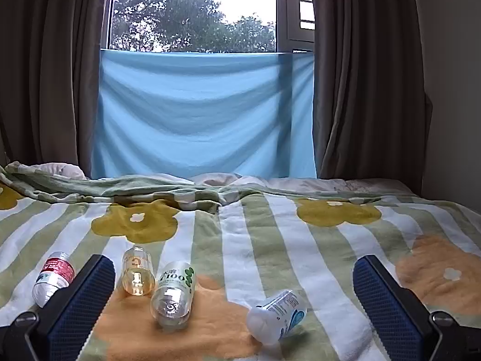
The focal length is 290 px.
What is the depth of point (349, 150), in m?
1.208
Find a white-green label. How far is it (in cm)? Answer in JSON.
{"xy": [176, 275], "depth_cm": 44.4}
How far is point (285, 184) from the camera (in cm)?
108.8
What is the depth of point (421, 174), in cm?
116.5
